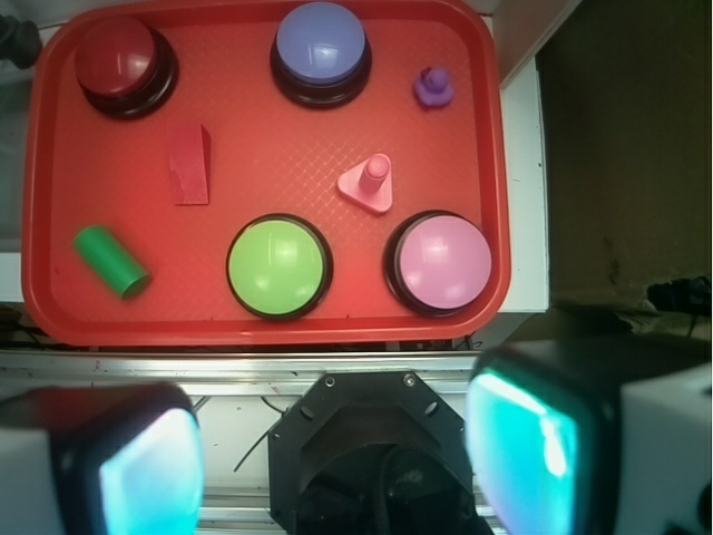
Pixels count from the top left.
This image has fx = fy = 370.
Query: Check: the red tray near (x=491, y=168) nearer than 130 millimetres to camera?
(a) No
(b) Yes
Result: a
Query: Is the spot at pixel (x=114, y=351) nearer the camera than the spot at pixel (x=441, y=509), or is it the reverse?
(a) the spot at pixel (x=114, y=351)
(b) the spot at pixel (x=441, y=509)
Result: b
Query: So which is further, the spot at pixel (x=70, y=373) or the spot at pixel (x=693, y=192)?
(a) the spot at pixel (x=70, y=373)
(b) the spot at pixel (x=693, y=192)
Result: a
